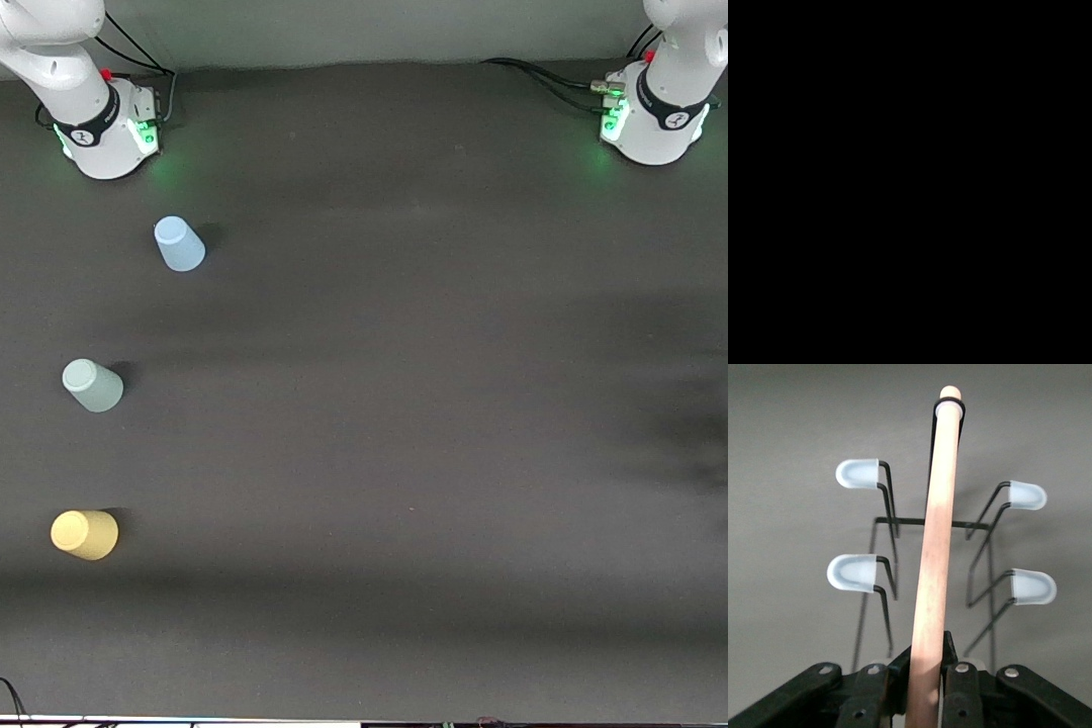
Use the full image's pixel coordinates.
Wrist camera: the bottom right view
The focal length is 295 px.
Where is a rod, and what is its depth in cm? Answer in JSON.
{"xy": [933, 569], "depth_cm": 13.6}
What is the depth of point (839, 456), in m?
0.362
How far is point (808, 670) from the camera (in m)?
0.105
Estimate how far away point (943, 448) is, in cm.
16.1
